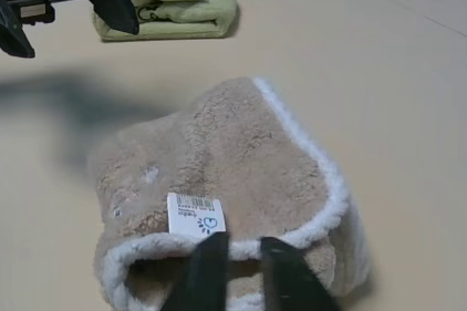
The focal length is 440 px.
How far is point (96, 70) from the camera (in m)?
0.443
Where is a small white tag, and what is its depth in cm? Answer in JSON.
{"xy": [196, 216], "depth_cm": 19.2}
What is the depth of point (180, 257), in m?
0.183
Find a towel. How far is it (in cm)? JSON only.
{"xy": [178, 4], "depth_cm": 49.8}
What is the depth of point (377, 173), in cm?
30.3
